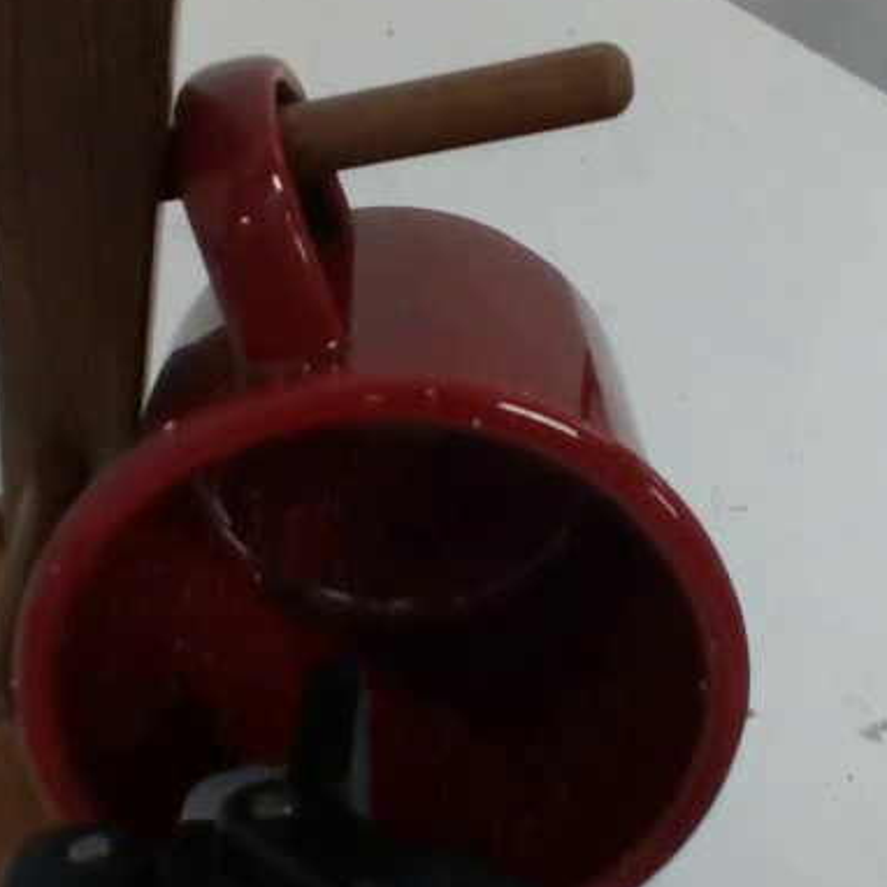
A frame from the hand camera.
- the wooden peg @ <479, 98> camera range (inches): 6.7
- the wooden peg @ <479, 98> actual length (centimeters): 4.3
